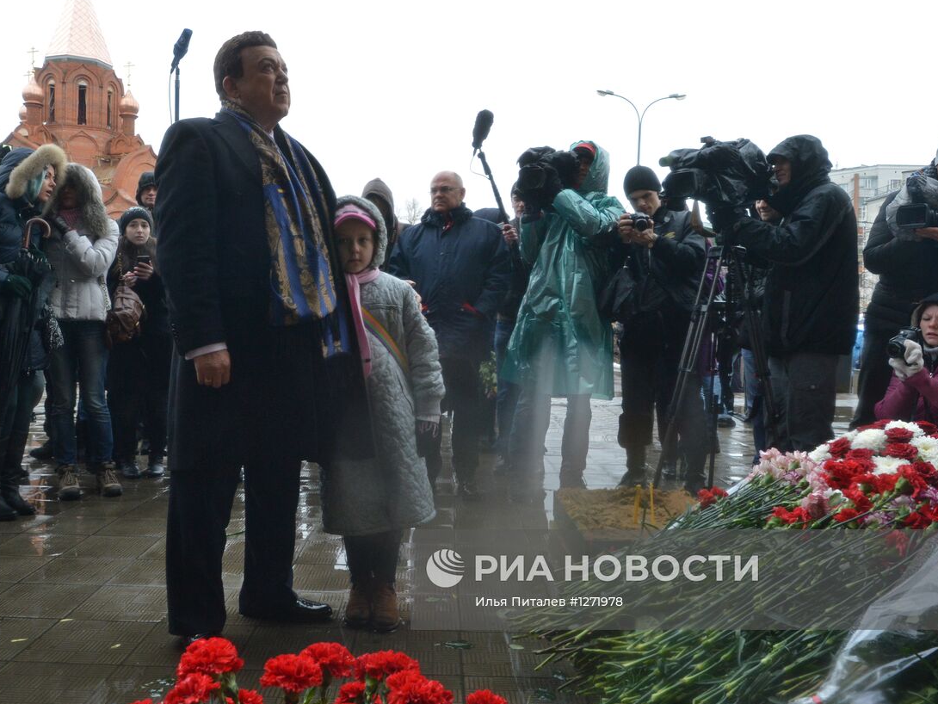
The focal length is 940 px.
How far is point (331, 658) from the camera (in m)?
1.797
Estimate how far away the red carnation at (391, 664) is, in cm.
175.7
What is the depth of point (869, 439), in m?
3.037
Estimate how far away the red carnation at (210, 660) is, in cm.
171.0
